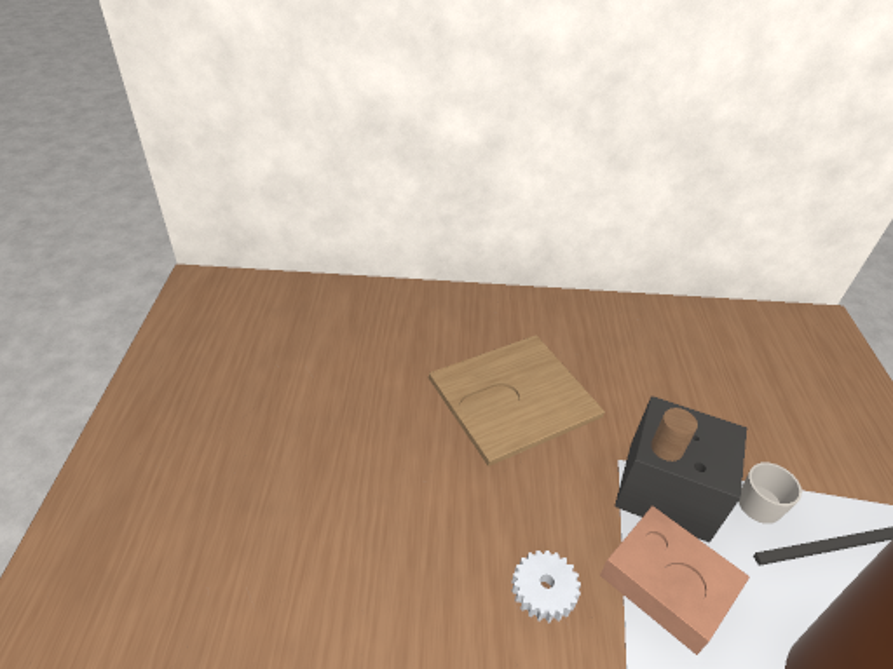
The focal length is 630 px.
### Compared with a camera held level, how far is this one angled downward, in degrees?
44°

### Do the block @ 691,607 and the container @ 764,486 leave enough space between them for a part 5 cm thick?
Yes

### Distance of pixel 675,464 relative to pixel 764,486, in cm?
14 cm

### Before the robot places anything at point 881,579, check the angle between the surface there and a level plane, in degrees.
88°

